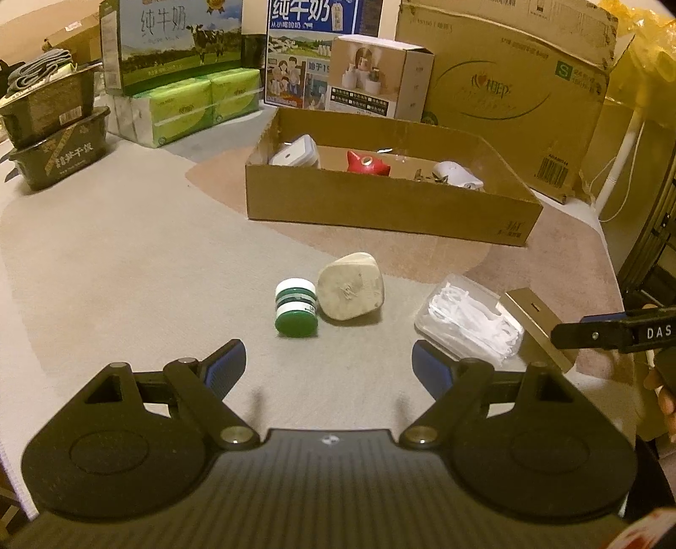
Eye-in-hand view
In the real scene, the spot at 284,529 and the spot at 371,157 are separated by 12.5 inches, point to point.
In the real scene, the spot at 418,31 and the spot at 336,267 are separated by 19.7 inches, point to point.
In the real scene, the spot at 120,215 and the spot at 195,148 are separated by 7.5 inches, point to point.
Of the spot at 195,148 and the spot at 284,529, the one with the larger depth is the spot at 195,148.
